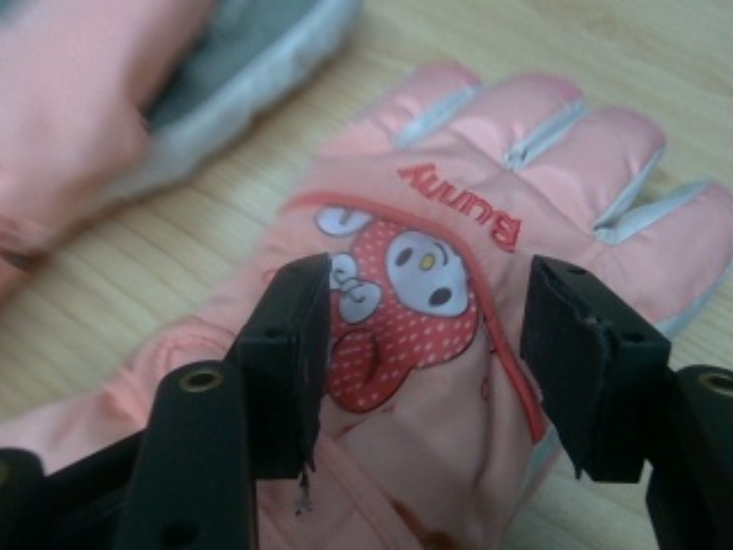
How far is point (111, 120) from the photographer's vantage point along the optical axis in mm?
127

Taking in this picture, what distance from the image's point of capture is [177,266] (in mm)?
147

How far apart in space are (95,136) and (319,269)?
2.94 inches

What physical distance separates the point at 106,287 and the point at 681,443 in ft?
0.463

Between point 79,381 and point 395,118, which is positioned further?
point 395,118

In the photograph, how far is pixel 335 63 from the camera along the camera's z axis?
18.3cm

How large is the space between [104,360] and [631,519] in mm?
146

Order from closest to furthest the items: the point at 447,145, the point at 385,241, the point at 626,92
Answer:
the point at 385,241 < the point at 447,145 < the point at 626,92

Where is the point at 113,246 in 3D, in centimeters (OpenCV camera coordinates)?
(-7.4, -0.8, 14.8)

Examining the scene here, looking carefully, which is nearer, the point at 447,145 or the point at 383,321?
the point at 383,321

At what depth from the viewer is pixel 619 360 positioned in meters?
0.068

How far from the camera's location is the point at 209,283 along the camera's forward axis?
0.146 metres

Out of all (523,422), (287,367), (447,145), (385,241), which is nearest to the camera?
(287,367)

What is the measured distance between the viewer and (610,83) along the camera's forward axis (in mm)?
190

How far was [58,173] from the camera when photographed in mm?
124

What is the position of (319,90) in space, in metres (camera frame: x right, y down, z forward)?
(-0.017, -0.065, 0.177)

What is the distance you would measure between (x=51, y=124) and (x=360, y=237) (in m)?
0.080

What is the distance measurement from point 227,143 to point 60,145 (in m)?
0.051

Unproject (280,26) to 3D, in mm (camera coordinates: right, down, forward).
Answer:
(-27, -79, 158)

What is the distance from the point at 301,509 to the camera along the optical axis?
89mm

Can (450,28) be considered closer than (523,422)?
No

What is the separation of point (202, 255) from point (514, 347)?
9.3 cm

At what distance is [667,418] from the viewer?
0.214ft
